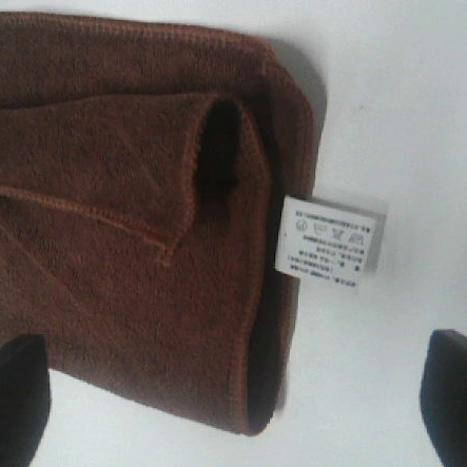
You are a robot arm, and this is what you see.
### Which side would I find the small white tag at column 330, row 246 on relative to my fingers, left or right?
Right.

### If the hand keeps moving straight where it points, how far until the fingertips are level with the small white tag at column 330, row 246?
6 cm in the pointing direction.

